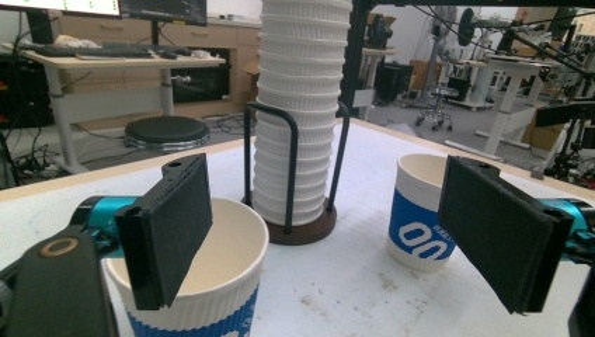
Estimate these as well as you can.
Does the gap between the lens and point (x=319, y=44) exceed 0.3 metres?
no
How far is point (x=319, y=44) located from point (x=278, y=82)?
It's about 0.044 metres.
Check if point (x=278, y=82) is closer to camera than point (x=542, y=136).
yes
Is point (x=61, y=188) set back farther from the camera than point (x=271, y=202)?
yes
